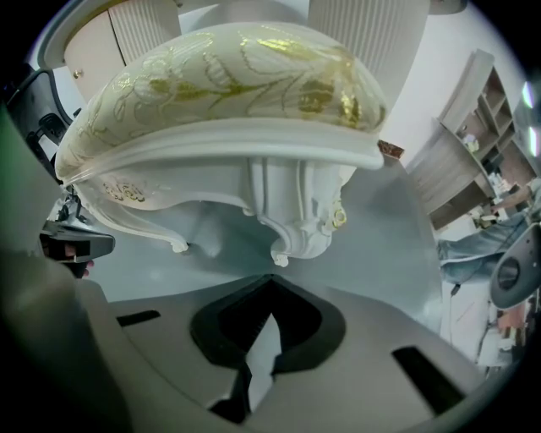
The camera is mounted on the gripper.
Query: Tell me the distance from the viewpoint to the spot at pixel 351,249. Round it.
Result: Roughly 37 cm from the viewpoint.
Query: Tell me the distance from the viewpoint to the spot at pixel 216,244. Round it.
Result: Roughly 39 cm from the viewpoint.
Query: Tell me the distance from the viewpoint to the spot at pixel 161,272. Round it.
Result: Roughly 35 cm from the viewpoint.
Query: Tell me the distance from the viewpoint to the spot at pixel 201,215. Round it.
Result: Roughly 43 cm from the viewpoint.
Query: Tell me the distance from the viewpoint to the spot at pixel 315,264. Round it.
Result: Roughly 36 cm from the viewpoint.
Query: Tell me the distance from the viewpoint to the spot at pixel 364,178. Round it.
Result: Roughly 45 cm from the viewpoint.
